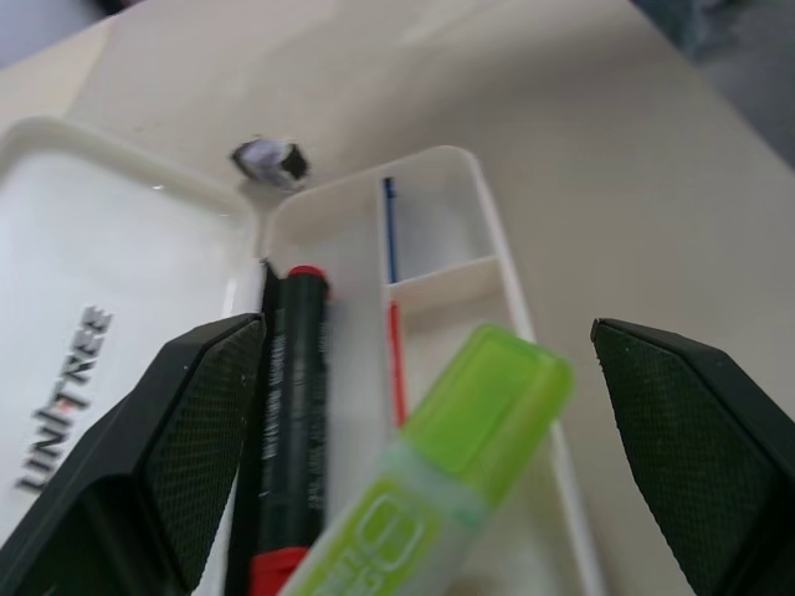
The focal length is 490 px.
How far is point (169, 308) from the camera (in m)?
0.15
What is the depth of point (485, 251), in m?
0.17
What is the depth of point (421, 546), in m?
0.10
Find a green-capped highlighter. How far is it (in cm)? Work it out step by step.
Pixel: (401, 540)
Edges: (386, 450), (483, 522)
Size in the image = √((483 − 386)² + (522 − 450)²) = 121 px
Physical size ≈ 2.5 cm
Depth = focal length × physical size ÷ size in the image = 490 × 2.5 ÷ 121 = 10.1 cm
